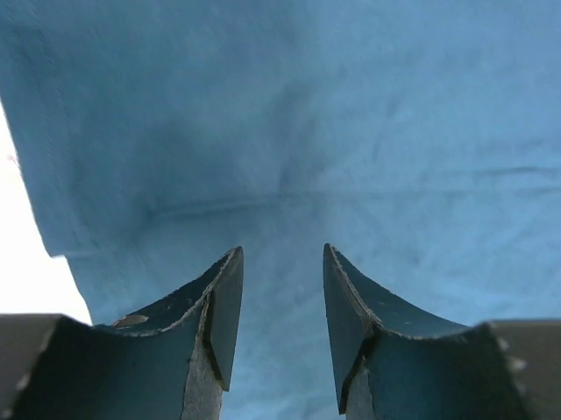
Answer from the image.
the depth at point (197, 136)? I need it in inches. Point (197, 136) sits about 5.8 in away.
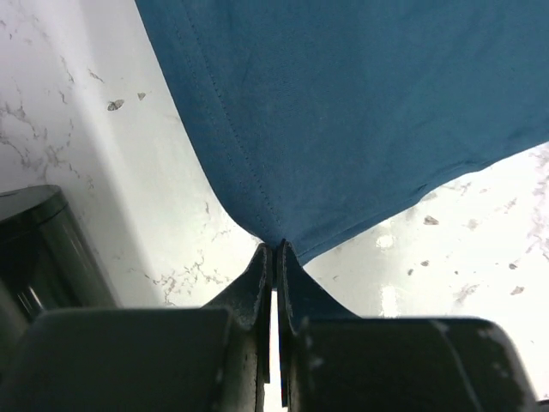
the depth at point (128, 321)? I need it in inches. Point (128, 321) sits about 1.3 in away.
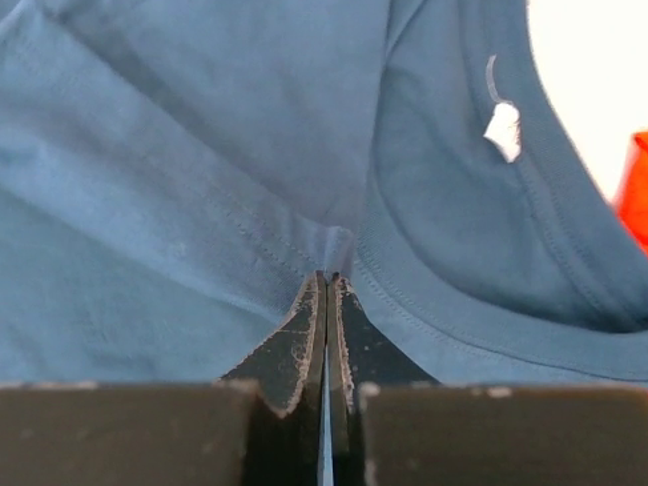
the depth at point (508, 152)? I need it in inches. Point (508, 152) sits about 8.1 in away.
